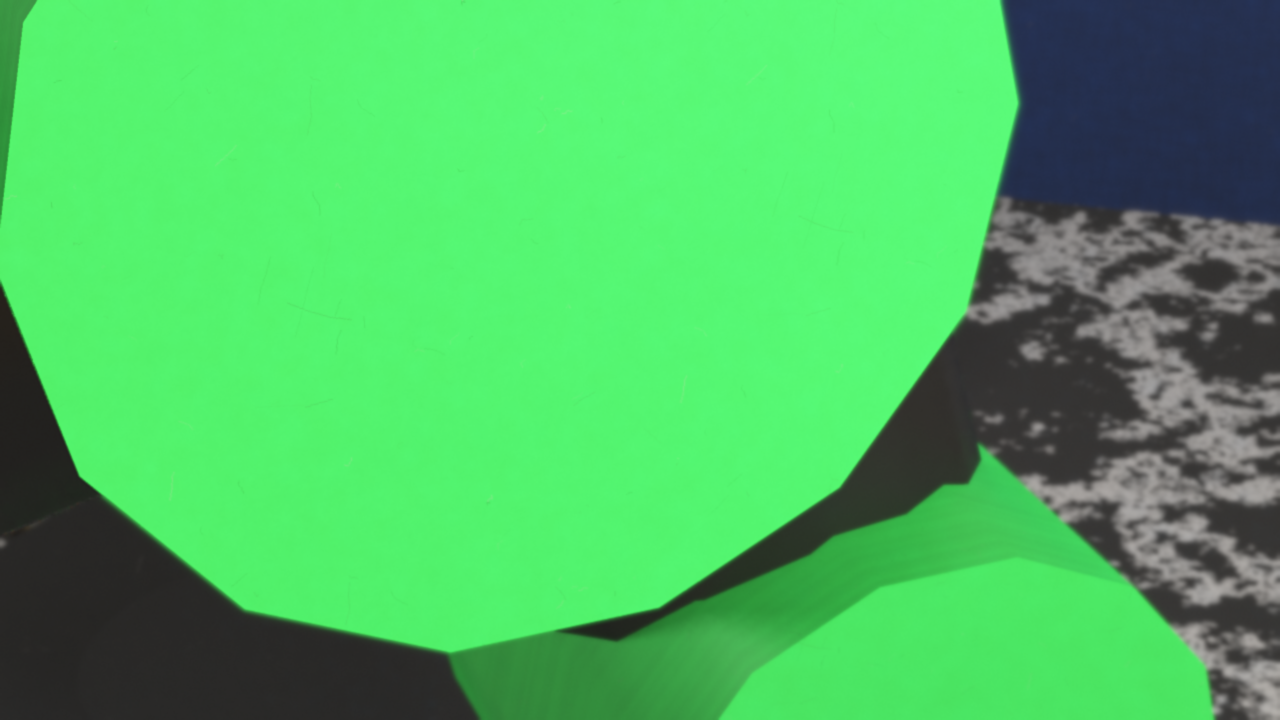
Operator: hey which is further back, the point at (x=186, y=324) or the point at (x=241, y=683)
Answer in a sentence.
Robot: Comparing the point at (x=241, y=683) and the point at (x=186, y=324), the more distant object is the point at (x=241, y=683).
Operator: So is the point at (x=811, y=711) further from the camera than 500 millimetres, would you say? (Y/N)
Robot: N
Operator: Which one is more distant from the lens: the point at (x=250, y=214) or the point at (x=184, y=687)? Answer in a sentence.
Robot: Comparing the point at (x=184, y=687) and the point at (x=250, y=214), the more distant object is the point at (x=184, y=687).
